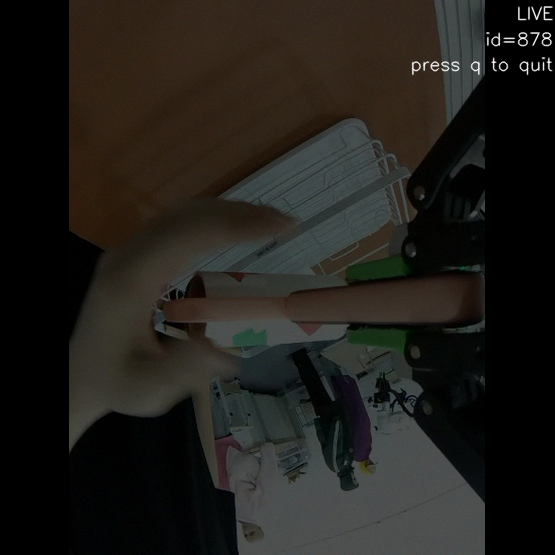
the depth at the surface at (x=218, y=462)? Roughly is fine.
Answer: 105 inches.
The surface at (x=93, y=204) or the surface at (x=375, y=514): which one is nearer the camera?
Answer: The surface at (x=93, y=204).
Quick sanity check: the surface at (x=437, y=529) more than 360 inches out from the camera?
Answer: No.
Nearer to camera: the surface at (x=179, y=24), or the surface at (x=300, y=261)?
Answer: The surface at (x=179, y=24).
